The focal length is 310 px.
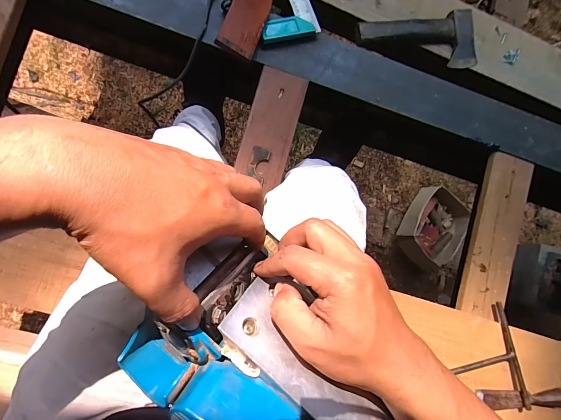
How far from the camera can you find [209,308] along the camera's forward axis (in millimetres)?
214

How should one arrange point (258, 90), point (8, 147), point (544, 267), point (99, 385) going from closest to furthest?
point (8, 147)
point (99, 385)
point (258, 90)
point (544, 267)

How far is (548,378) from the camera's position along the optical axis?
0.635m

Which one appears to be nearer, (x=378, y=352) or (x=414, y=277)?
(x=378, y=352)

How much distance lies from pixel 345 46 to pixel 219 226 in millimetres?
558

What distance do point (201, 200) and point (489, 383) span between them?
71.4 centimetres

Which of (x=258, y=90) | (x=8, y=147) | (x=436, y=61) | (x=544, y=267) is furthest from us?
(x=544, y=267)

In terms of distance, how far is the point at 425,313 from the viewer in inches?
22.98

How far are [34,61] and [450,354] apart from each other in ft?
6.365

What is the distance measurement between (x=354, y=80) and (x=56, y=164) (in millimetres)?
584

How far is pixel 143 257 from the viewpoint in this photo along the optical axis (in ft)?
0.492

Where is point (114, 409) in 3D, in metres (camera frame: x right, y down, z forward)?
(-0.144, 0.174, 0.263)

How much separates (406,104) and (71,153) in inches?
24.45

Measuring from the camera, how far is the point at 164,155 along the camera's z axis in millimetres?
173

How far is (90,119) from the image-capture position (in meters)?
1.421

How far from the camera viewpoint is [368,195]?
162.0 cm

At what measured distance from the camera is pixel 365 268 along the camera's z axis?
214mm

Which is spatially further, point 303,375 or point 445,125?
point 445,125

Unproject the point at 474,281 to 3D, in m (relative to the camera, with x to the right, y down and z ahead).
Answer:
(0.386, 0.142, 0.625)

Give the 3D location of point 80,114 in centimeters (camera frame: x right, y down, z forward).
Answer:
(-93.9, -44.6, 142.8)

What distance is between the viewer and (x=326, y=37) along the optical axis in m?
0.605

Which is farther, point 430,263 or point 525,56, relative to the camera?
point 430,263

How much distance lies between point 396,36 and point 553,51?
0.387 metres
